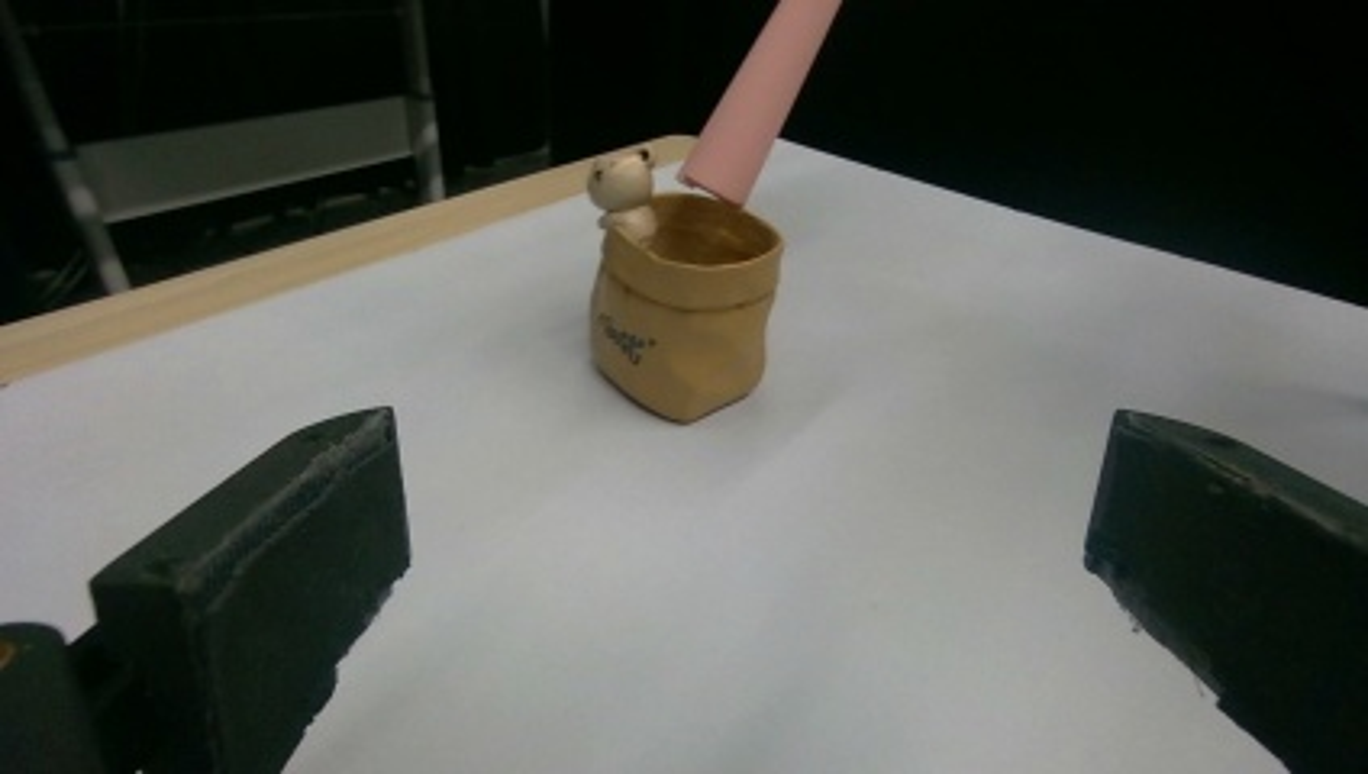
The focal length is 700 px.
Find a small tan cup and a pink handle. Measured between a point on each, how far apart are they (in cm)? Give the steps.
Small tan cup: pixel (685, 285), depth ≈ 27.2 cm
Pink handle: pixel (724, 162), depth ≈ 26.4 cm
Gap in the image plane ≈ 4.7 cm
Depth gap = 27.2 - 26.4 = 0.8 cm
Total distance = √(gap in the image plane² + depth gap²) = √(4.7² + 0.8²) = 4.8 cm
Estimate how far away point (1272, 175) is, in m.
0.617
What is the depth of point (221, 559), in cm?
5.6
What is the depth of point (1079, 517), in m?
0.289
